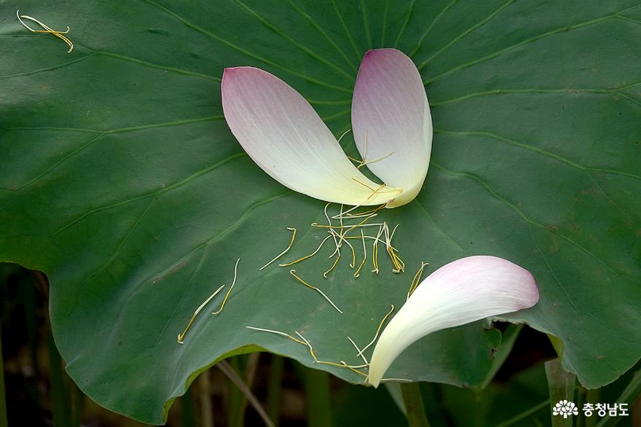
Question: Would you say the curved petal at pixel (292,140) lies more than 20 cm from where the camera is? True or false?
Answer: true

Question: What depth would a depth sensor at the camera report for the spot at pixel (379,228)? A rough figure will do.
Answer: approx. 50 cm

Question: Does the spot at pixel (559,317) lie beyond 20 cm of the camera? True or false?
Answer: true

